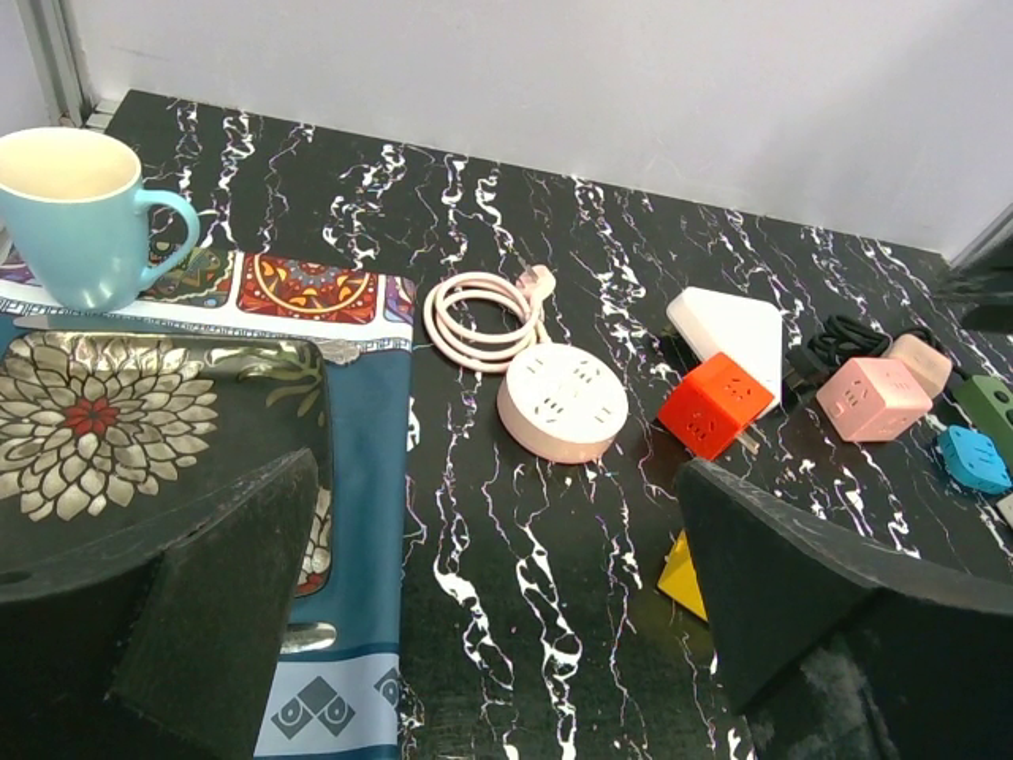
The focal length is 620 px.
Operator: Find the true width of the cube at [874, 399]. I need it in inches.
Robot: 3.3
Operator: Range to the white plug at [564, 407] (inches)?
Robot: 18.6
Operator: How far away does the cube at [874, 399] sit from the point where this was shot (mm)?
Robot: 551
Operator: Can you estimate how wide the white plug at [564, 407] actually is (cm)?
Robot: 9.5
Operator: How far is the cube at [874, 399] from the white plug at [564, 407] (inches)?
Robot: 11.7
